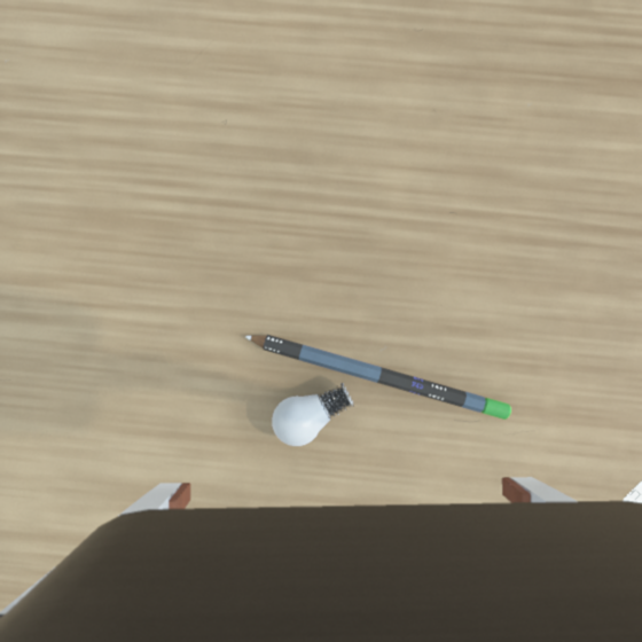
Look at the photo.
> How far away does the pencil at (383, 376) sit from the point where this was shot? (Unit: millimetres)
220 millimetres
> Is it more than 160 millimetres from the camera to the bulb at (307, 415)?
Yes
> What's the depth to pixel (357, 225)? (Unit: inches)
8.9 inches
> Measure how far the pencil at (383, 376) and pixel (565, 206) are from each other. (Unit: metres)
0.111 metres
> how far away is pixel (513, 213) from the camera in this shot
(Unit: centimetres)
22.6 centimetres
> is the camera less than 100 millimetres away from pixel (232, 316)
No
